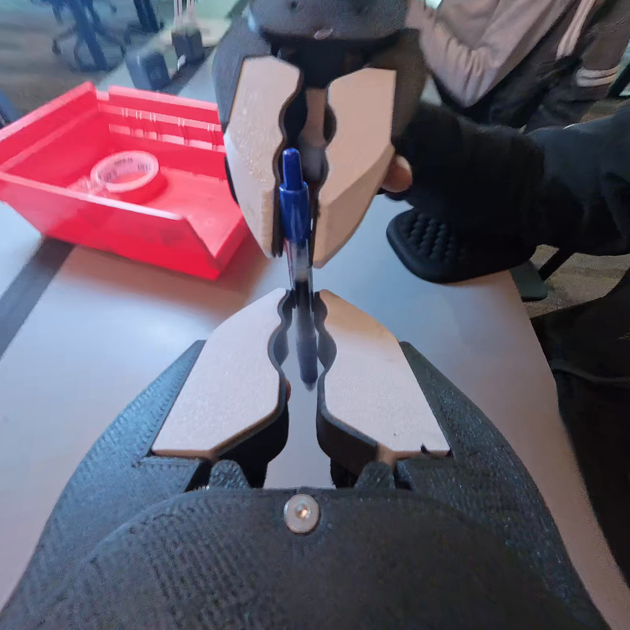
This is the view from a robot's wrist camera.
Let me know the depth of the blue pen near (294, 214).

98 millimeters

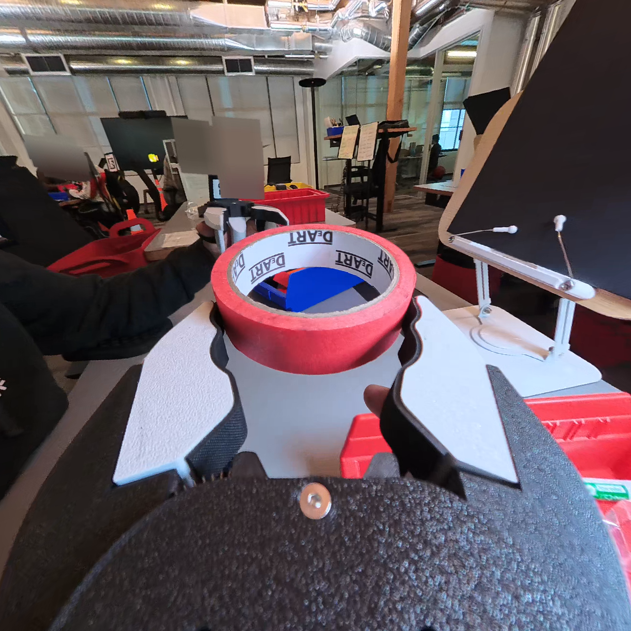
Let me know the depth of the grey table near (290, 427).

340 millimeters

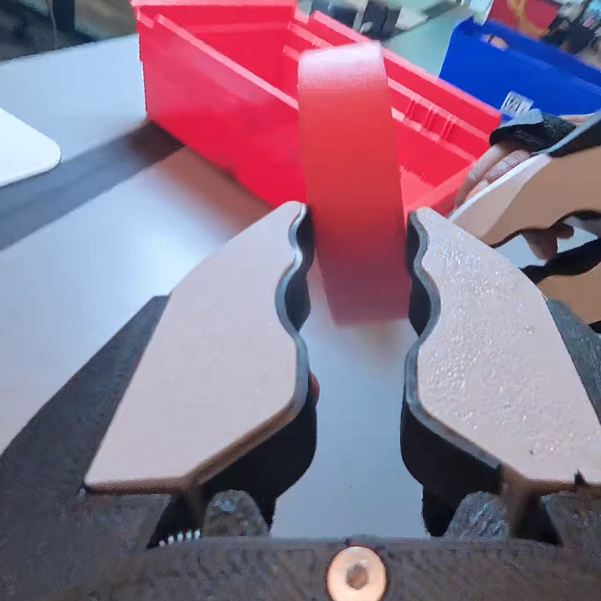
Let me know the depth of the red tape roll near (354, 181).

126 millimeters

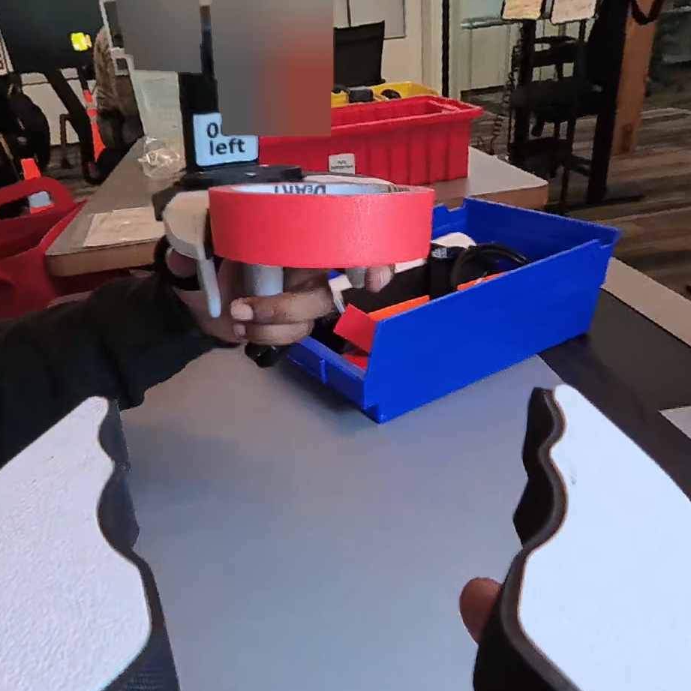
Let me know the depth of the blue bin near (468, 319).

515 millimeters

